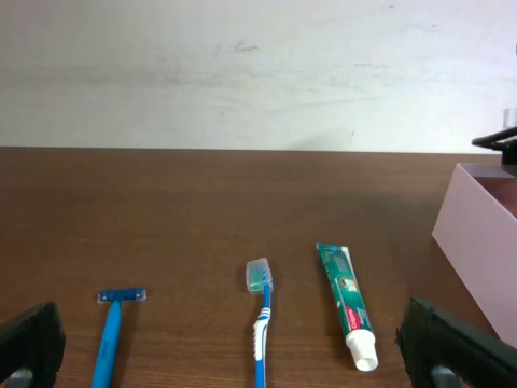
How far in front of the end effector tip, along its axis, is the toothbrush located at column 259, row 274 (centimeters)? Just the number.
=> 20.2
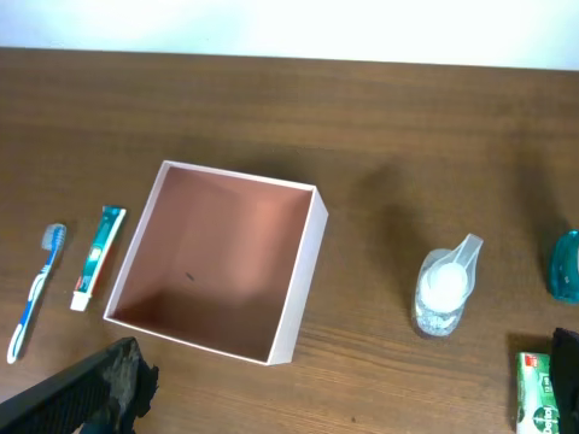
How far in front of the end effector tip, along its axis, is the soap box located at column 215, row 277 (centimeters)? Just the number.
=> 35.5
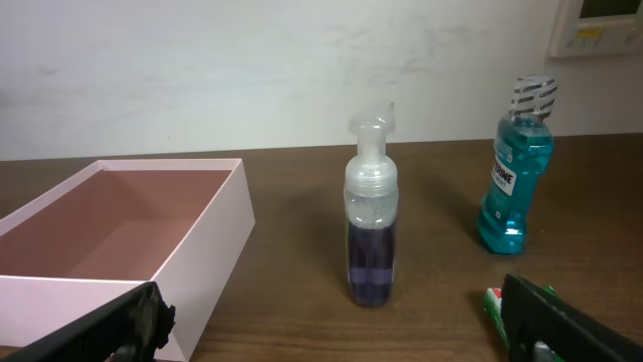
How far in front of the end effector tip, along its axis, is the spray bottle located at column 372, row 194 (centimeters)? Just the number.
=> 14.2
